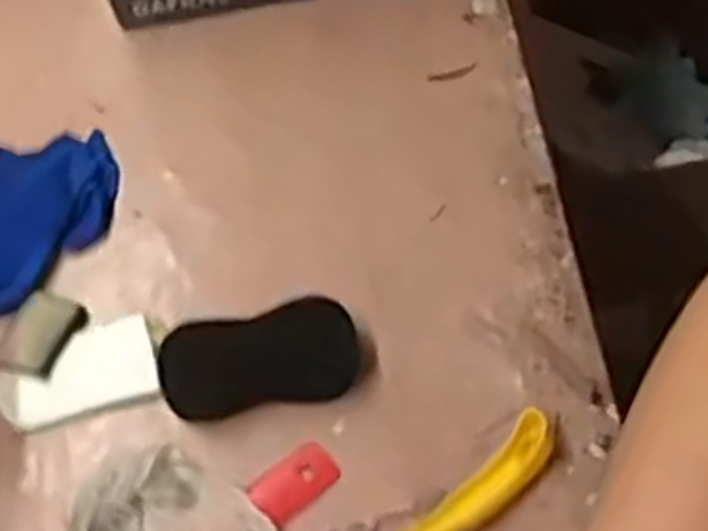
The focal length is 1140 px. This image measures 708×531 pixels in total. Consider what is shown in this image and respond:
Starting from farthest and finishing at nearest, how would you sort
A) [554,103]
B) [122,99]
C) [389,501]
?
[554,103], [122,99], [389,501]

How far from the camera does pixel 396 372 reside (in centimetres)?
73.3

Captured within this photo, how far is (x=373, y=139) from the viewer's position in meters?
0.825

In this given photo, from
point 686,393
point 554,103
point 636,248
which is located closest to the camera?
point 686,393

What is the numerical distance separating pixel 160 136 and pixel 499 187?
251 mm

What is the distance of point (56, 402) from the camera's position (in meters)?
0.740

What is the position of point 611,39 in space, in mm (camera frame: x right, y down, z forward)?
(325, -285, 1415)

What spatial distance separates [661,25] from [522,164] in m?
0.678

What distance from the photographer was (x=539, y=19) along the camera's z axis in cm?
142.6

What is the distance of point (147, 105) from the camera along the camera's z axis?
853 millimetres

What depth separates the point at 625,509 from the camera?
433 mm

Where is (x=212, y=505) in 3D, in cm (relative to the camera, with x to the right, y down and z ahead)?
(-8.6, 14.5, 69.9)

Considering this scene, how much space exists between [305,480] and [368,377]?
0.253 ft

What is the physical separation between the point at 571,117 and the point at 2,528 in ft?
2.891

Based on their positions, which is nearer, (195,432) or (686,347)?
(686,347)

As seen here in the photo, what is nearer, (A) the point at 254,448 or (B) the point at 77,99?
(A) the point at 254,448

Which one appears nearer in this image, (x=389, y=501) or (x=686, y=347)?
(x=686, y=347)

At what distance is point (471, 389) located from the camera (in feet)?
2.384

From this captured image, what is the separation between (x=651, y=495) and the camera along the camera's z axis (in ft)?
1.418

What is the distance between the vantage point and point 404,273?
2.500 ft

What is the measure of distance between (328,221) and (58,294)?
0.192m

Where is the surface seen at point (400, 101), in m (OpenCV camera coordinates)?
(0.034, -0.121, 0.836)

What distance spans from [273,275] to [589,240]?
581mm
